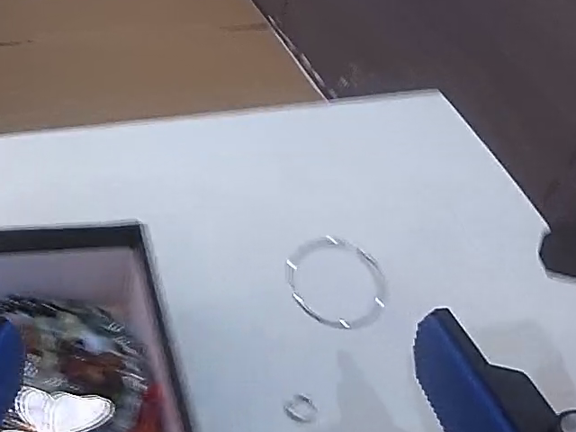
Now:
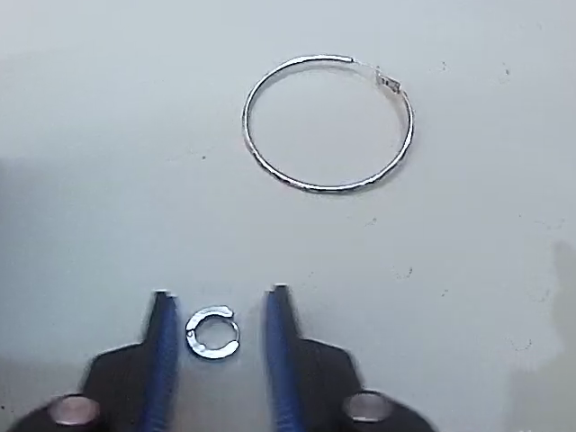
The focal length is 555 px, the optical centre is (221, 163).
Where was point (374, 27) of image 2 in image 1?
[352, 216]
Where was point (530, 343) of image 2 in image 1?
hidden
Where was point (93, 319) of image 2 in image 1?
[234, 403]
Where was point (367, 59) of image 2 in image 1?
[351, 240]
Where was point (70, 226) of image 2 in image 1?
[205, 349]
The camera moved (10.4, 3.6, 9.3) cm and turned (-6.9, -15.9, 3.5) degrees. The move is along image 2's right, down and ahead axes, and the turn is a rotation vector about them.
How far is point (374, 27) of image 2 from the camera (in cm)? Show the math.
Same point in image 1: (352, 216)
Lens distortion: too large to triangulate
Estimated depth: about 18.7 cm
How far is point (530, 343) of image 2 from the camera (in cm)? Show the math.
Same point in image 1: hidden, so can't triangulate
Estimated depth: about 11.6 cm
